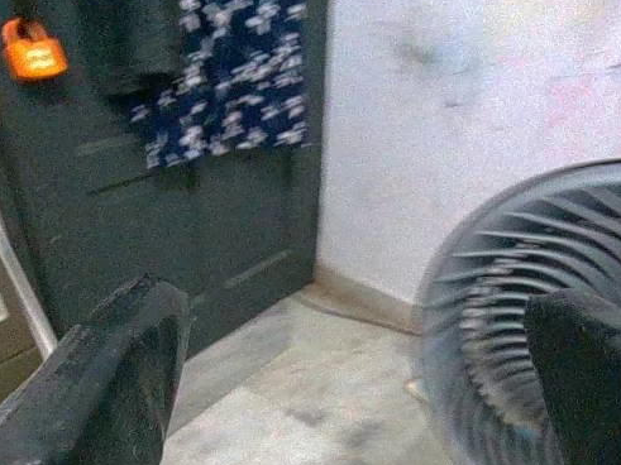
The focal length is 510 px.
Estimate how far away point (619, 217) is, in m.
0.29
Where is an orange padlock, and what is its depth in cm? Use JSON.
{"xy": [28, 48], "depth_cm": 73.2}
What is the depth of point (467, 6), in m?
1.03
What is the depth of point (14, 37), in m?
0.72
